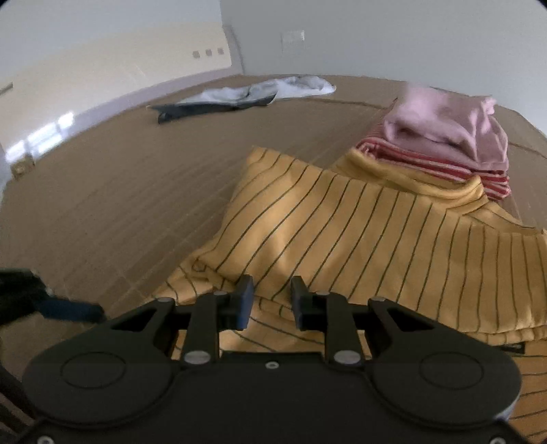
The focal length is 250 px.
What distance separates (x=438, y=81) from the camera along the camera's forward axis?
3.416 ft

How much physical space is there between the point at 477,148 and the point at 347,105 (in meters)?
0.431

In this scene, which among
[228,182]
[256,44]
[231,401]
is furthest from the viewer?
[256,44]

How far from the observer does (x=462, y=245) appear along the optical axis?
161mm

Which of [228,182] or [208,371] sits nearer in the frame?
[208,371]

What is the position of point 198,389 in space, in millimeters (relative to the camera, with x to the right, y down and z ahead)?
(-16, 36, 45)

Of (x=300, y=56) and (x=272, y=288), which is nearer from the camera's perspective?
(x=272, y=288)

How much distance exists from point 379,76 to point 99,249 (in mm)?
1606

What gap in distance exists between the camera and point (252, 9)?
138.8 cm

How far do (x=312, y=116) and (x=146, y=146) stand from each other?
1.259ft

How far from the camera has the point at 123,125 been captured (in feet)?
2.800

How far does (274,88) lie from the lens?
2.321 ft

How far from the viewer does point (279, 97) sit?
2.267 feet

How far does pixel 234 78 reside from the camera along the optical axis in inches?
61.22

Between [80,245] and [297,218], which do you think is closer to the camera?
[297,218]

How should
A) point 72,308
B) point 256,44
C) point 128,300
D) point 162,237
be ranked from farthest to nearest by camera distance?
point 256,44 → point 162,237 → point 128,300 → point 72,308

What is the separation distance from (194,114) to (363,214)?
26.41 inches

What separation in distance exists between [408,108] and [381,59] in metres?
1.325

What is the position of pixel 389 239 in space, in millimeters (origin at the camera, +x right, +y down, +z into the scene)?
(92, 13, 181)

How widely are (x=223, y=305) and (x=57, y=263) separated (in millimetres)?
277

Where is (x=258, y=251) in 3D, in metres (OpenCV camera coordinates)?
(-0.008, 0.020, 0.175)

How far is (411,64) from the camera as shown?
1085mm

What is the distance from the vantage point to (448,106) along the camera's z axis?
0.885ft
